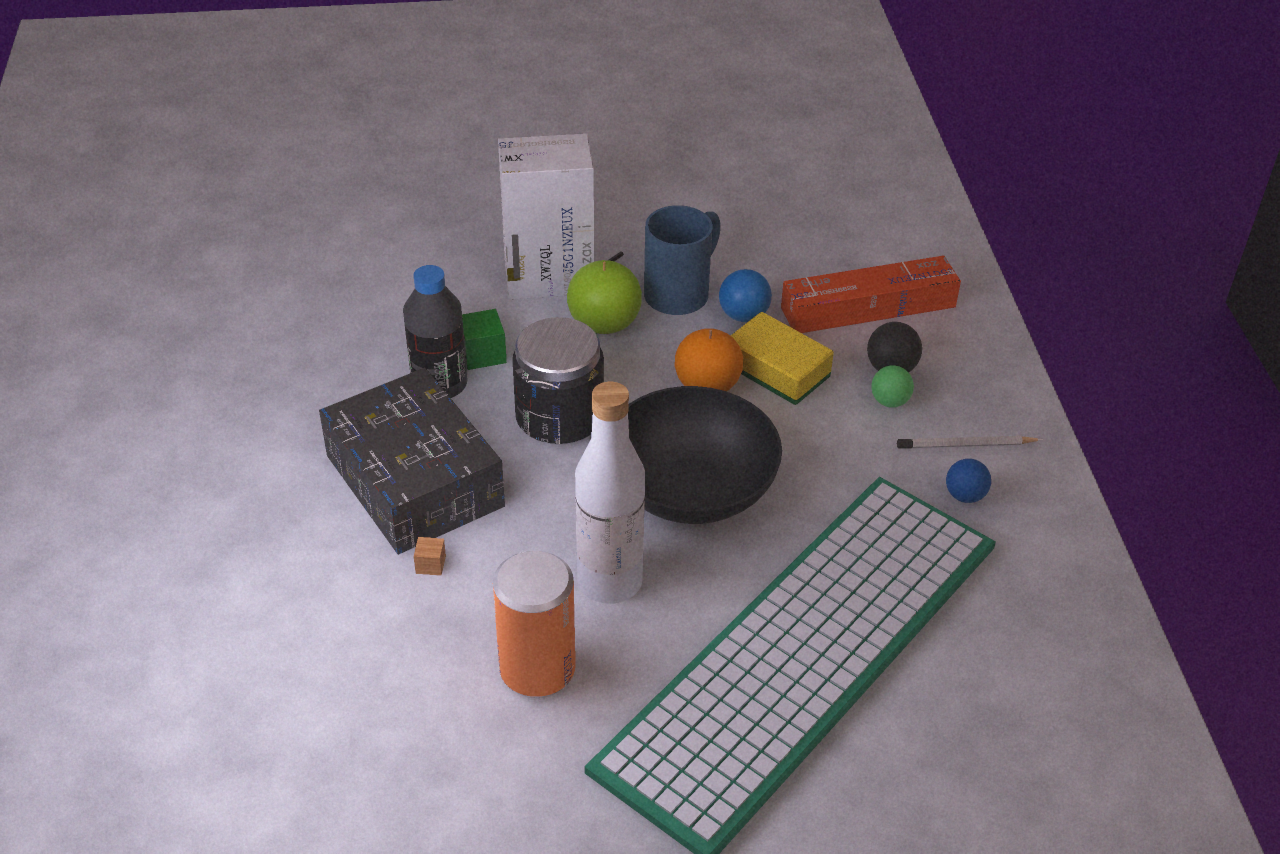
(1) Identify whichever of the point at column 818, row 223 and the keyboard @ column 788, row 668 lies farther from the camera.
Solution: The point at column 818, row 223.
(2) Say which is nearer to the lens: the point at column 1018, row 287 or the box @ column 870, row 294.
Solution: The box @ column 870, row 294.
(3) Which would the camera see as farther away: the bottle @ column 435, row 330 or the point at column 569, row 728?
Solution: The bottle @ column 435, row 330.
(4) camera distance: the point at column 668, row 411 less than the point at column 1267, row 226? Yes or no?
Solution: Yes.
